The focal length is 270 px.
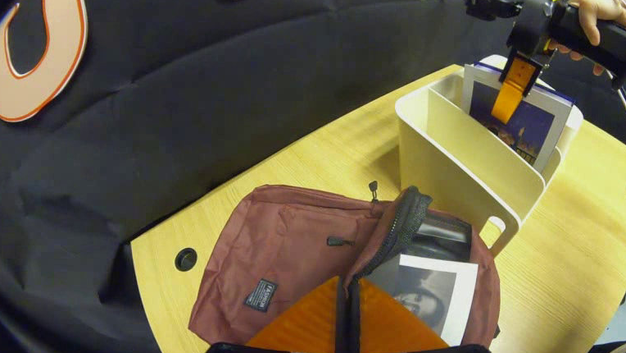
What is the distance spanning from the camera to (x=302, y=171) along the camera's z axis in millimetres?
528

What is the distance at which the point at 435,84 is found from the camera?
35.0 cm

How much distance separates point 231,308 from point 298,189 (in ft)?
0.646

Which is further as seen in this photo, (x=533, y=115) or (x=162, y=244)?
(x=162, y=244)

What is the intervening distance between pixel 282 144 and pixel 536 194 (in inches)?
19.07

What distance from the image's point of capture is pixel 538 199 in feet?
0.832

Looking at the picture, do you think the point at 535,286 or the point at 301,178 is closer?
the point at 535,286

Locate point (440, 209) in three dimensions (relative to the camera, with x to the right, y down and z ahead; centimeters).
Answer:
(19.3, 5.8, 36.1)

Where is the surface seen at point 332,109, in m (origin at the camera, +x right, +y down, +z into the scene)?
(0.040, -0.166, 0.555)

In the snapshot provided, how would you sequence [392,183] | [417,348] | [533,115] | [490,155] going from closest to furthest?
[417,348] → [533,115] → [490,155] → [392,183]

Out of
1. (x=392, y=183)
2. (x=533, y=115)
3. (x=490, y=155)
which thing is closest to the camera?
(x=533, y=115)

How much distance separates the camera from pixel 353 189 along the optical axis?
0.477 metres

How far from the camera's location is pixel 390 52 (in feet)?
1.665

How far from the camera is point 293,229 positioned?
1.092ft

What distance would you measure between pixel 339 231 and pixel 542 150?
0.998 ft

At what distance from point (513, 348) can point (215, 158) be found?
61.3cm

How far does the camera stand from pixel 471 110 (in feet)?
1.072

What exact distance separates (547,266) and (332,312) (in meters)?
0.399

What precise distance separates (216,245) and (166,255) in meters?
0.238

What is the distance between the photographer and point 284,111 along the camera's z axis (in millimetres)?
483

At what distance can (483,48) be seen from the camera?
2.238ft

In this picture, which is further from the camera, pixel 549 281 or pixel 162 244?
pixel 162 244

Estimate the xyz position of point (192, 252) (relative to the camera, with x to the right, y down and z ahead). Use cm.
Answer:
(-23.9, 16.6, 45.6)
